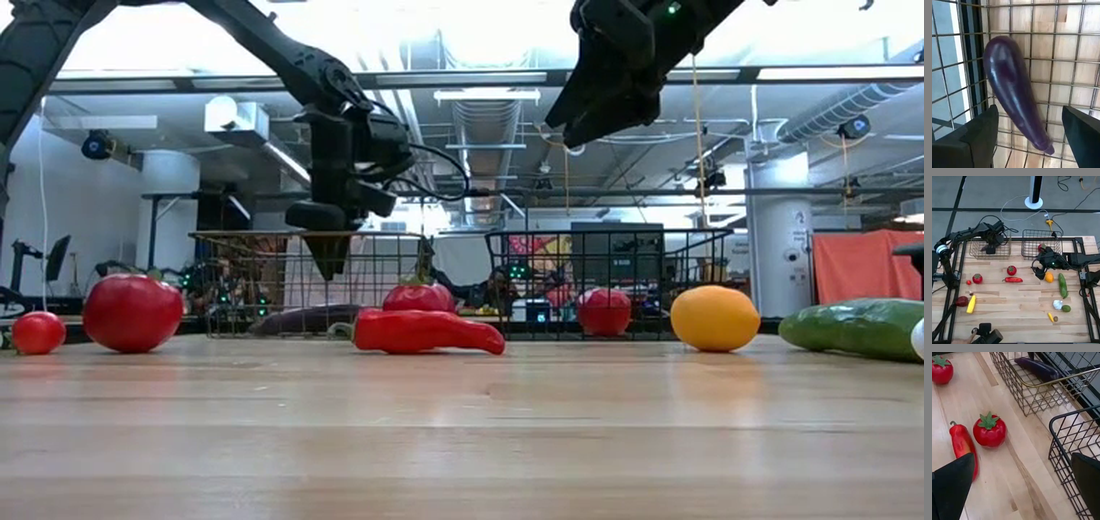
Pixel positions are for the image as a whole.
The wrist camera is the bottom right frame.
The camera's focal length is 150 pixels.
need width of the tomato located at 990,430
(in millimetres)
Roughly 67 mm

